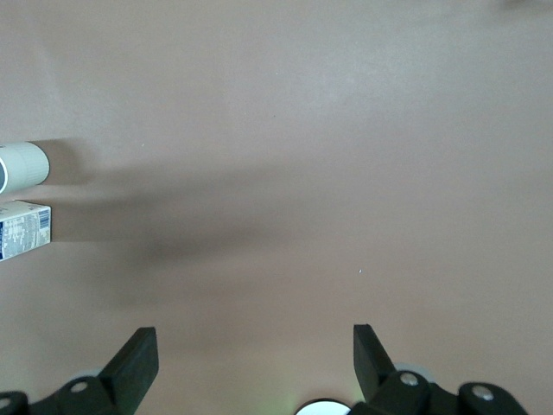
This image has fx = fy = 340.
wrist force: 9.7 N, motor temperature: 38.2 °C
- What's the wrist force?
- The wrist force is 9.7 N.
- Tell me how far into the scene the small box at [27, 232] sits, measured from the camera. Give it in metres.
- 0.552 meters.
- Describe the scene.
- A mostly bare, greyish-beige surface is seen with two dark gripper fingers at the bottom edge. At the left edge are a pale cylindrical object and a white and blue box, both partly cut off and casting shadows. A bright white rounded shape is partly visible at the bottom.
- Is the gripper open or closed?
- The gripper is open.
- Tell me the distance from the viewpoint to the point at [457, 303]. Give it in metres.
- 0.604 meters.
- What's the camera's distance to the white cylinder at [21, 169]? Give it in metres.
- 0.517 meters.
